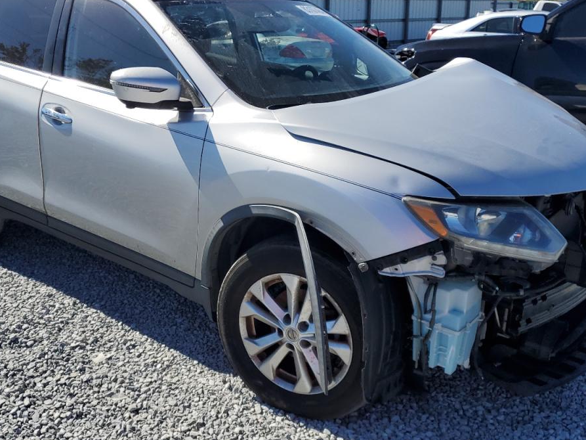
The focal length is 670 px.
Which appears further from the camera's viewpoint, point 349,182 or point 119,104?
point 119,104

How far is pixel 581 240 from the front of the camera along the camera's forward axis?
3.03 meters

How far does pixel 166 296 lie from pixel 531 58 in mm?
4793

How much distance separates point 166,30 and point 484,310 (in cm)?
189

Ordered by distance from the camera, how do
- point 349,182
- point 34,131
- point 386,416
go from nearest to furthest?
1. point 349,182
2. point 386,416
3. point 34,131

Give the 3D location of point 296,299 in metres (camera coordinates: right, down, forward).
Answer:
(0.01, 0.32, 2.73)

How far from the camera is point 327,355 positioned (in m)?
2.66

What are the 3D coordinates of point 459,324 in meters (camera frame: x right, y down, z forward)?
(0.60, 0.37, 2.48)

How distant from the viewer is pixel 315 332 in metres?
2.60

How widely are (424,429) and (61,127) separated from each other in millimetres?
2300

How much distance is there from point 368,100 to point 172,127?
0.91m

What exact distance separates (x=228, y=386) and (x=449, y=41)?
5700 millimetres

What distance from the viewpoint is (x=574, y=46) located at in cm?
666

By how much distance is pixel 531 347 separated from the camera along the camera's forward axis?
2.70 m

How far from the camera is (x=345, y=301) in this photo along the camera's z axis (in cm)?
258

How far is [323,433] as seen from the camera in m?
2.83

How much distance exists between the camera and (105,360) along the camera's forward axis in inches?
131

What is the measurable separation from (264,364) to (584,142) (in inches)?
67.9

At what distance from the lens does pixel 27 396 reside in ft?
9.84

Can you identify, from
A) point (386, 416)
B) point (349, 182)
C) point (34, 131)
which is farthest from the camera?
point (34, 131)

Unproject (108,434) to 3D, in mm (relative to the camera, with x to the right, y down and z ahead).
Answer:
(-773, 896, 2784)

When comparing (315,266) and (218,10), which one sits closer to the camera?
(315,266)

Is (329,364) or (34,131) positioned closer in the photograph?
(329,364)
